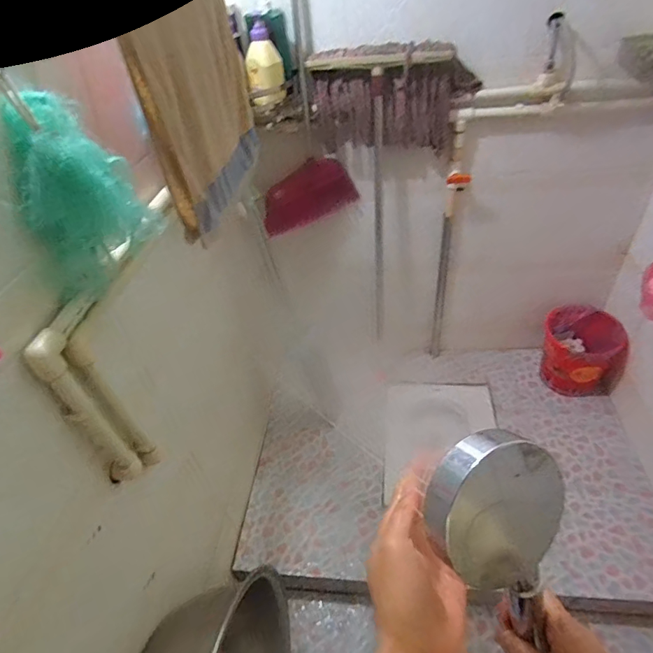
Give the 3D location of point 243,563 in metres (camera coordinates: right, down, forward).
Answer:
(-0.240, 0.686, 1.254)

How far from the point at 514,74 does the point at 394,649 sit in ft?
4.34

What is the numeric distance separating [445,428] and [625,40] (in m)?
1.26

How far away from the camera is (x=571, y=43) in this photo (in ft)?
3.50

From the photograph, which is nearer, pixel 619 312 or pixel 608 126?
pixel 608 126

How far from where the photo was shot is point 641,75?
45.42 inches

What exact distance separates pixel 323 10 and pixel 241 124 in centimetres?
62.0

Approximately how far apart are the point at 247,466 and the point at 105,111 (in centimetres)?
105.6

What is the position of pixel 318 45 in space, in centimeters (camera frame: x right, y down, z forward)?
(-2.1, -74.0, 114.1)

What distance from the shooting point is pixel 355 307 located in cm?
156.0

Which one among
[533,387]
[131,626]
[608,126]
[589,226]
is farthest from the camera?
[533,387]

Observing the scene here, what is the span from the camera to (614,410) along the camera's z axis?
4.842 feet

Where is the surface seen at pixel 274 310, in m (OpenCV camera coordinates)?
(-0.171, -0.054, 1.422)

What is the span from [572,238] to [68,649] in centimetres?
161.9

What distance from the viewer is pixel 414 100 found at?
116.4cm

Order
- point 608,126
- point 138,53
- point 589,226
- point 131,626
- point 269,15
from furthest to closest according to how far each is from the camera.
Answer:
point 589,226
point 608,126
point 269,15
point 131,626
point 138,53

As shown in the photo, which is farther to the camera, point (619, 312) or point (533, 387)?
point (533, 387)

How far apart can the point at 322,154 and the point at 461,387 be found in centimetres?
95.8

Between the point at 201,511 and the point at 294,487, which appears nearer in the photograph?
the point at 201,511

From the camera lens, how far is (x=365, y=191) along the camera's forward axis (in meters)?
1.39

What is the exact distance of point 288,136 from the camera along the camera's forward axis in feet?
4.16

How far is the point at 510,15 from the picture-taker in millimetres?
1073

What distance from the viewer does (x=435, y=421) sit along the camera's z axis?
5.238ft
